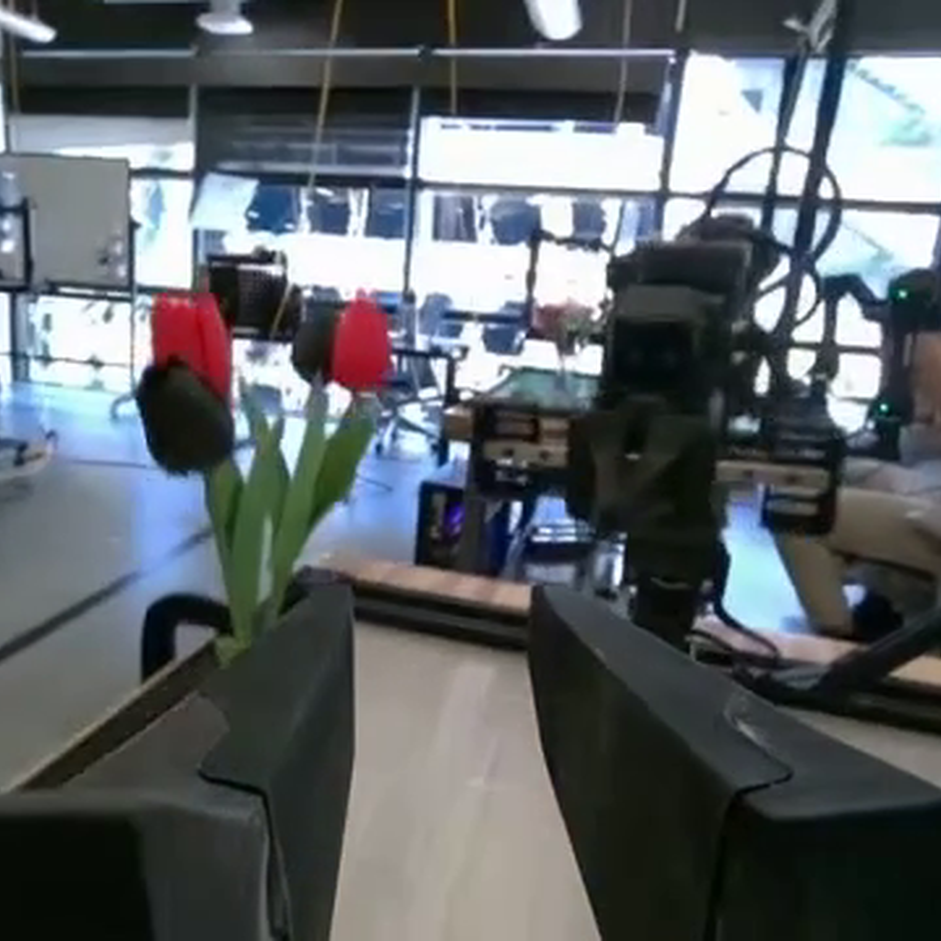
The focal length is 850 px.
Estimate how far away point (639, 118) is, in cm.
400.4
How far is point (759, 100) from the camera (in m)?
3.772
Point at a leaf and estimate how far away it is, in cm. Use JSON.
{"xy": [294, 526], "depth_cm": 43.6}
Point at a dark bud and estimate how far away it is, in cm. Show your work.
Location: (184, 414)
Endpoints: (167, 364), (203, 470)
Size in pixels = sqrt((203 - 167)^2 + (470 - 364)^2) = 112 px
Physical size ≈ 4.1 cm
Distance from the camera = focal length * physical size / size in pixels = 850 * 4.1 / 112 = 31.1 cm
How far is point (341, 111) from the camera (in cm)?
430.8
